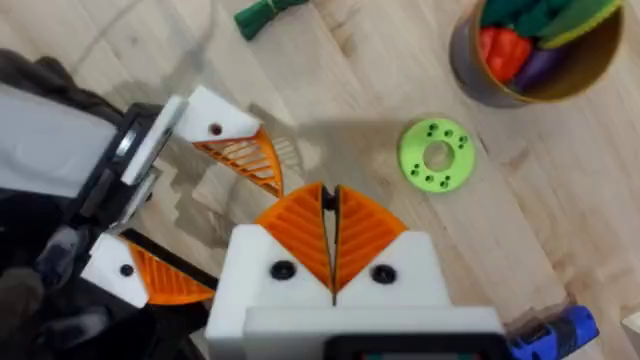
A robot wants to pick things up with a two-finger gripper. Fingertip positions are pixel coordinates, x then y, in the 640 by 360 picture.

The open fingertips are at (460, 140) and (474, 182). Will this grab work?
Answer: No

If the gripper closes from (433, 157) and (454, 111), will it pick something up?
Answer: No

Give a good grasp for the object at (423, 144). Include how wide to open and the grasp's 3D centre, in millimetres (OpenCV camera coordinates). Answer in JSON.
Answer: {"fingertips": [[435, 194], [461, 124]], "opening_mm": 90, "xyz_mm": [150, -18, 444]}

